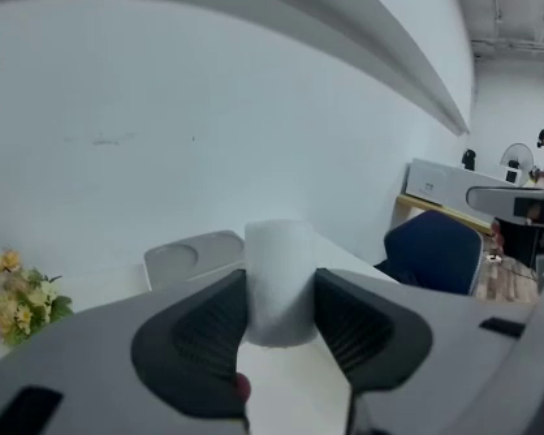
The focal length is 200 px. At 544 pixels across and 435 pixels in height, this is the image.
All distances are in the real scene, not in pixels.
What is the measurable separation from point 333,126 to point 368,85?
0.28 meters

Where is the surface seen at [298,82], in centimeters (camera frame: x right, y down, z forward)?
(7.4, -36.4, 45.1)

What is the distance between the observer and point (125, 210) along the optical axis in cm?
35.4

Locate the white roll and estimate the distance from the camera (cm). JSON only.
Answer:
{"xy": [280, 262], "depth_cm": 10.8}

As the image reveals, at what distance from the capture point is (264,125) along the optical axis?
0.45m

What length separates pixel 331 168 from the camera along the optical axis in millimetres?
662

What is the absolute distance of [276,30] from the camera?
0.35 meters

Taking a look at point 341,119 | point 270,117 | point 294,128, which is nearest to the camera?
point 270,117

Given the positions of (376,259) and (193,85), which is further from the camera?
(376,259)

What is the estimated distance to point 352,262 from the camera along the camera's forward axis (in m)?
0.51

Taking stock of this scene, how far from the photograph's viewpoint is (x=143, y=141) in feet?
1.05

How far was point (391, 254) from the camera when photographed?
2.817 feet

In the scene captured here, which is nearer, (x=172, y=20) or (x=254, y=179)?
(x=172, y=20)

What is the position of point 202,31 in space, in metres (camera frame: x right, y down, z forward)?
(-0.147, -0.370, 0.276)

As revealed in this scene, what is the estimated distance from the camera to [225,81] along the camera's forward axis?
0.35m

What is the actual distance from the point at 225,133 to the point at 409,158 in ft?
4.06

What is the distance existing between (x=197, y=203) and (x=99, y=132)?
25.2 centimetres

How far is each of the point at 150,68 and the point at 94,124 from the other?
5.86 inches
